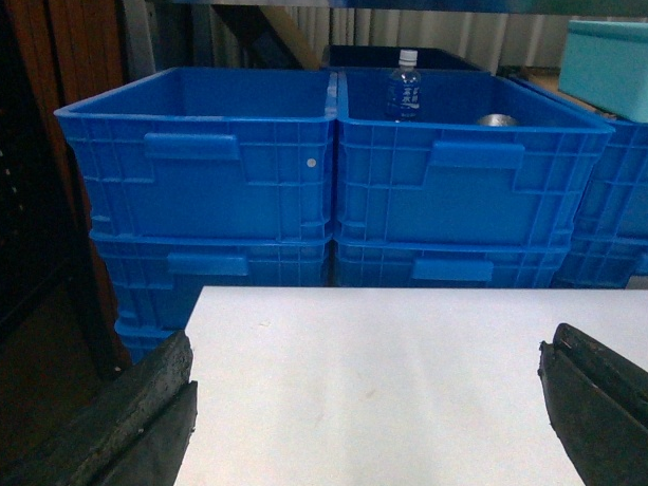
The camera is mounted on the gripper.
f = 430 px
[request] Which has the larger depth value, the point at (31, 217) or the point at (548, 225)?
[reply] The point at (31, 217) is deeper.
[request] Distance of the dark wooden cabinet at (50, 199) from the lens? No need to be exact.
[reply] The camera is 35 inches from the dark wooden cabinet at (50, 199).
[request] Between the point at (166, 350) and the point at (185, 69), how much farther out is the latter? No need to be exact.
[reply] The gap is 29 inches.
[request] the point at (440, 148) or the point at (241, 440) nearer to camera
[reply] the point at (241, 440)
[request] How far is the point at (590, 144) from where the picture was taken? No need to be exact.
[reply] It's 19 inches away.
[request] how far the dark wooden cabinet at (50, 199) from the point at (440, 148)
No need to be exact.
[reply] Just about 32 inches.
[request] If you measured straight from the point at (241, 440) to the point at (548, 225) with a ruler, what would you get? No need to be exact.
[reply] Roughly 17 inches in a straight line.
